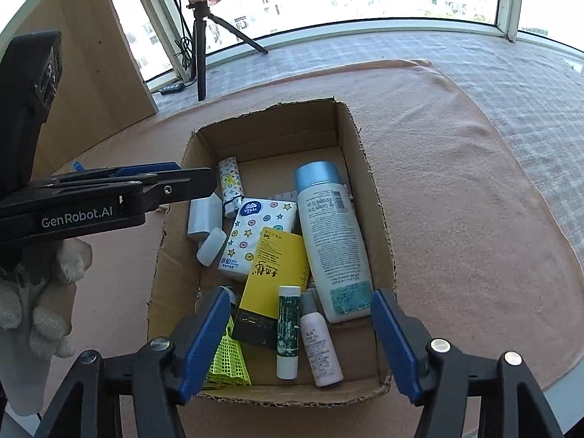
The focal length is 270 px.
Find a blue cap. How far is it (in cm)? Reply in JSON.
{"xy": [317, 173], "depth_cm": 23.7}
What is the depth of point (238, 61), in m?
0.512
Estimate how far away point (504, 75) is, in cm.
35.0
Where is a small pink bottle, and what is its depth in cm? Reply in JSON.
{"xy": [319, 350], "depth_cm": 17.1}
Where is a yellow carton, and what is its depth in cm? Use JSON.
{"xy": [276, 281], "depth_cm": 20.0}
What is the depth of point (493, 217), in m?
0.219
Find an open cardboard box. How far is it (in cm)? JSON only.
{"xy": [272, 130], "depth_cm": 28.2}
